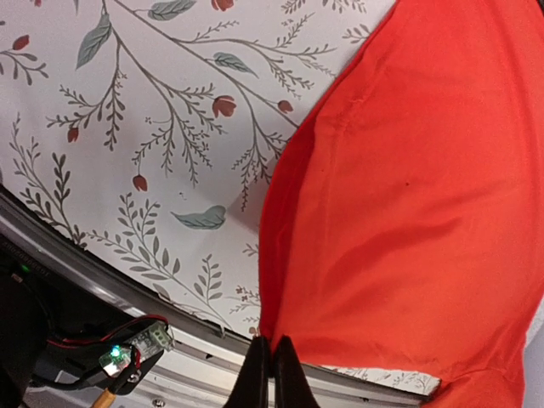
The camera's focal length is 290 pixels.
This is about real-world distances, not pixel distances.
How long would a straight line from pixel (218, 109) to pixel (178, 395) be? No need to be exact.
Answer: 0.21m.
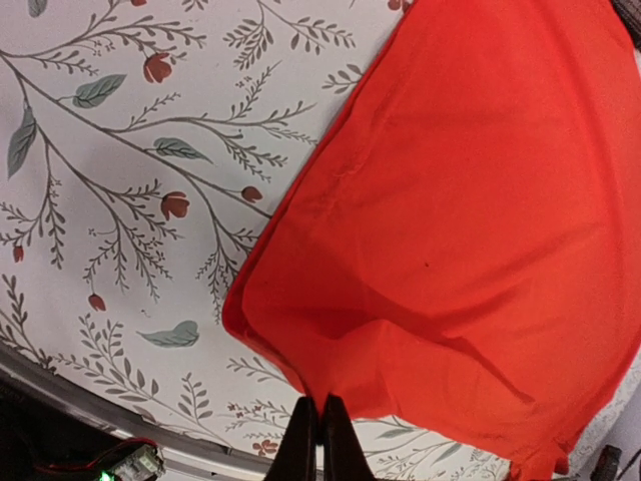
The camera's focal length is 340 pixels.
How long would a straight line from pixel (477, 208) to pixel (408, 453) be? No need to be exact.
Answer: 0.18m.
